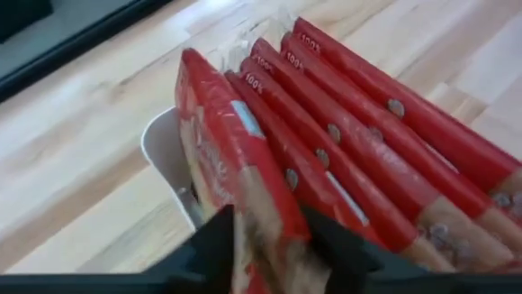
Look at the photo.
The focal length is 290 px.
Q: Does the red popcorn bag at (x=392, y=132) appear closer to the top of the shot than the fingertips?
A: Yes.
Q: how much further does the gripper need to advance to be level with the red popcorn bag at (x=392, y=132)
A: Something like 1.4 inches.
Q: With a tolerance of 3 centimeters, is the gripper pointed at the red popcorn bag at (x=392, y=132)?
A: No.
